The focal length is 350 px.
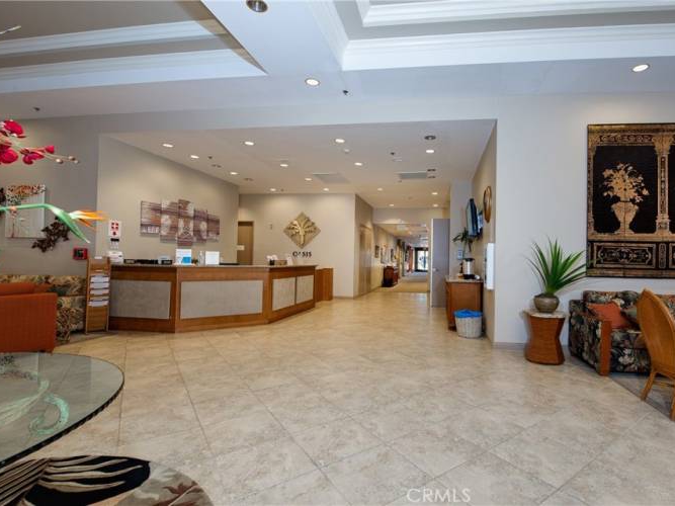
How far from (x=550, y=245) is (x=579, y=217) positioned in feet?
1.72

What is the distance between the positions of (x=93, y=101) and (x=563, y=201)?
689 centimetres

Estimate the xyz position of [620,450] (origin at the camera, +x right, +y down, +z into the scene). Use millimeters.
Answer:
(1784, 1243, 2054)

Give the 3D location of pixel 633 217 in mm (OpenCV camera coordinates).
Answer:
(3764, -458, 4145)

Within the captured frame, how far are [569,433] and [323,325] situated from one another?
4.31m

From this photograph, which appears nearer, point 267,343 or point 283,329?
point 267,343

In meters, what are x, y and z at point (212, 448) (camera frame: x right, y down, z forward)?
(-0.76, 1.20, 2.19)

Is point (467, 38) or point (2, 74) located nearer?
point (467, 38)

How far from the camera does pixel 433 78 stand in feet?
13.8

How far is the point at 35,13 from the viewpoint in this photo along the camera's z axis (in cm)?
404

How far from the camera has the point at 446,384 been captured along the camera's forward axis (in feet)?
10.5

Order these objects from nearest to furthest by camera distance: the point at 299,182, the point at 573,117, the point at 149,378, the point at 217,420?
1. the point at 217,420
2. the point at 149,378
3. the point at 573,117
4. the point at 299,182

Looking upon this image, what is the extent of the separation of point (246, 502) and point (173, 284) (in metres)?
4.34

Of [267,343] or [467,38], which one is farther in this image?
[267,343]

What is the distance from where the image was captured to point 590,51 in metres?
3.54

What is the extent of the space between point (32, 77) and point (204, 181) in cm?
344

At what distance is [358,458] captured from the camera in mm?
2041

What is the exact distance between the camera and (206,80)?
4.63 m

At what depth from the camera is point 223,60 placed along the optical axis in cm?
447

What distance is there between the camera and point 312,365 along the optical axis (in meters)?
3.83

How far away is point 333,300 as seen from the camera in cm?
988

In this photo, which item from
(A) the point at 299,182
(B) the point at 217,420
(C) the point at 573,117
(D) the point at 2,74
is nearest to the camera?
(B) the point at 217,420

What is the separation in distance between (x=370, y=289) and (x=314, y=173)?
5.89 metres
